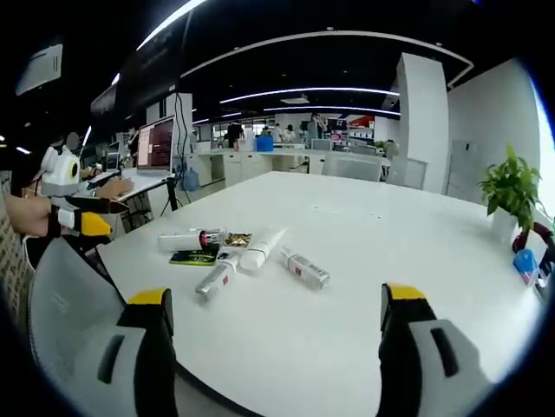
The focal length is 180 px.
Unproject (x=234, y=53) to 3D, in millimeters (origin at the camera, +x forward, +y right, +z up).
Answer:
(2294, -729, 2726)

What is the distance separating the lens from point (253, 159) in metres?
2.807

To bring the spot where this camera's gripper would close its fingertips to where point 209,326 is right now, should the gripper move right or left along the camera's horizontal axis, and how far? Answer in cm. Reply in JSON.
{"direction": "left", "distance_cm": 10.9}

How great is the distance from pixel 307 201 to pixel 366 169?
727 millimetres

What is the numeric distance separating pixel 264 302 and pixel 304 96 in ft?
19.806

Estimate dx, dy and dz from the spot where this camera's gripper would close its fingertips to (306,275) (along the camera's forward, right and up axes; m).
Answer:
(0.171, 0.042, -0.062)

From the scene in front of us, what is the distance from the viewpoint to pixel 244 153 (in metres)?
2.850

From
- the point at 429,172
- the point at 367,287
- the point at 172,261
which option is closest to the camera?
the point at 367,287

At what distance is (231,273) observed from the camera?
312 millimetres

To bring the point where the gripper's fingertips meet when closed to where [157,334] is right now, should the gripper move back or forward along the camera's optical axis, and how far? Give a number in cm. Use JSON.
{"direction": "back", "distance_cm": 7.4}

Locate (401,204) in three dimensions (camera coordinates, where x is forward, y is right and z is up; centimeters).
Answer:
(65.2, 53.8, 1.5)

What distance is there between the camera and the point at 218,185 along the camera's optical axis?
12.313ft

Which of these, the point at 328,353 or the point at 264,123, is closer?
the point at 328,353

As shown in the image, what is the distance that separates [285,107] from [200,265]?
19.183ft

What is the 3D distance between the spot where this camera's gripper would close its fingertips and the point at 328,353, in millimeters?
149

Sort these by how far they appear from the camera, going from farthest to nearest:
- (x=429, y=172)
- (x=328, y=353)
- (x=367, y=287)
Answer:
(x=429, y=172)
(x=367, y=287)
(x=328, y=353)

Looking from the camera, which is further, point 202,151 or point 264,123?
point 264,123

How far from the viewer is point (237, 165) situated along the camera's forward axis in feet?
9.803

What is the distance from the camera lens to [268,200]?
724mm

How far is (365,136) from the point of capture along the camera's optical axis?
4658 mm

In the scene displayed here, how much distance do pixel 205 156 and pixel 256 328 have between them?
386.6 centimetres

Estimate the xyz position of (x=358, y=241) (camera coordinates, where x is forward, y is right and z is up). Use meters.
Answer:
(0.420, 0.207, -0.085)

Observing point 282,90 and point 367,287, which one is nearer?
point 367,287

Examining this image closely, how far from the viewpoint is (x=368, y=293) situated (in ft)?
0.863

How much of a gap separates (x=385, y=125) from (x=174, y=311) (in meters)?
5.854

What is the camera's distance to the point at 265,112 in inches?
204.24

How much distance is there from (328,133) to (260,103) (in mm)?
2319
